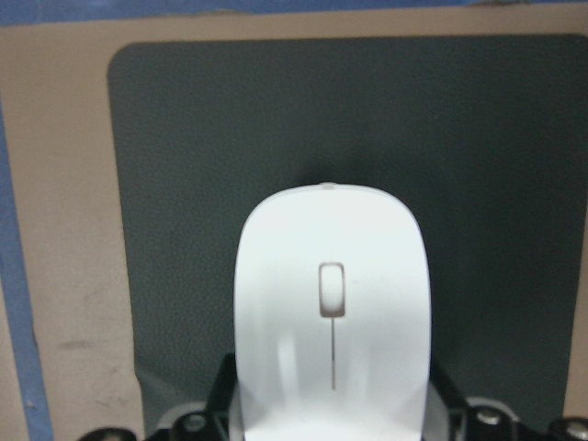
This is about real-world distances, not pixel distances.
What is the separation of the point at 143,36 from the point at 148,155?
0.039 meters

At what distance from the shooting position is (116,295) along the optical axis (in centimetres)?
15.9

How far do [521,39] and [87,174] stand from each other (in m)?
0.155

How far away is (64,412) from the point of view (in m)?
0.168

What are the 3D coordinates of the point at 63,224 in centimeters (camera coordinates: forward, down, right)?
(15.4, 0.1, -8.4)

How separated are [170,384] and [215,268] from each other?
0.165ft

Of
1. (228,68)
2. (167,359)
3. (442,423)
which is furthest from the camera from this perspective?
(167,359)

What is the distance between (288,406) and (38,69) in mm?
139

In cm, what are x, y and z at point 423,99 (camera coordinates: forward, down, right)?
(14.5, -4.1, 4.3)

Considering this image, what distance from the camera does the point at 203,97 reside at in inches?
5.71

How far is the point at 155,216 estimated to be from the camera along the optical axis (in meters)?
0.153

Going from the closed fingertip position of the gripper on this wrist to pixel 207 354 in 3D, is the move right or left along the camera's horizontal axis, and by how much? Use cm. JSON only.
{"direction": "left", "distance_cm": 4.6}

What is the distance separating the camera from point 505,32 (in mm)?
141

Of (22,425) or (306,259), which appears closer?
(306,259)

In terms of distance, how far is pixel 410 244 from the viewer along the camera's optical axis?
0.417 ft

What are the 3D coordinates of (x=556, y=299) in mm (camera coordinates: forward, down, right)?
(158, 29, 96)

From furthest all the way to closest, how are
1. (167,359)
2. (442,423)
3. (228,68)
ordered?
(167,359)
(228,68)
(442,423)

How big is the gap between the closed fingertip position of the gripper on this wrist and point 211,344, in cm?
4.5

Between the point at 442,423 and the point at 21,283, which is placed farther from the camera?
the point at 21,283

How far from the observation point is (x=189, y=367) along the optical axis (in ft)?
0.538

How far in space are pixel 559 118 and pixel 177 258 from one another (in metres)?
0.142

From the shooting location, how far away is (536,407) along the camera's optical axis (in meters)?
0.166

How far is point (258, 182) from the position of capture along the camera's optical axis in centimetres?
15.0

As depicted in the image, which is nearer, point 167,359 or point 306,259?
point 306,259

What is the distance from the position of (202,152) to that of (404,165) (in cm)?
7.0

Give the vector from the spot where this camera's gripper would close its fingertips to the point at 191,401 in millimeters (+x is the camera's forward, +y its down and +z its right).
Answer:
(6, 13, -52)

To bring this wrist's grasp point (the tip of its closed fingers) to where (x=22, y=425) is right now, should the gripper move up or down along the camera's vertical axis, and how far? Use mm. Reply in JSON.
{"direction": "down", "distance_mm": 25}
